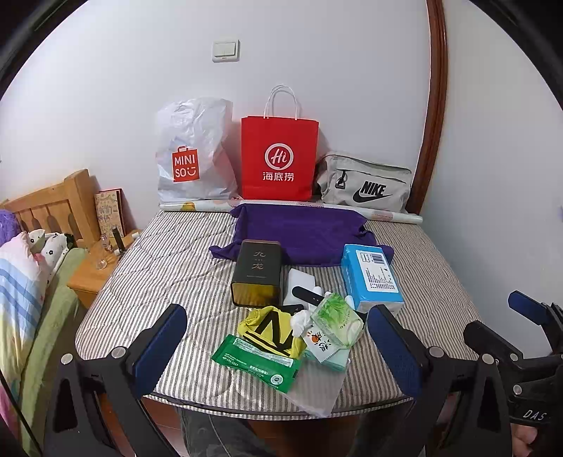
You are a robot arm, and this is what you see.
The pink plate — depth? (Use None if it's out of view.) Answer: None
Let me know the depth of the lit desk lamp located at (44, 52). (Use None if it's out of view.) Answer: None
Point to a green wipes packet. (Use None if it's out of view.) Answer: (259, 362)
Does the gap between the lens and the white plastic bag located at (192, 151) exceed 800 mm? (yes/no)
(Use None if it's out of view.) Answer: no
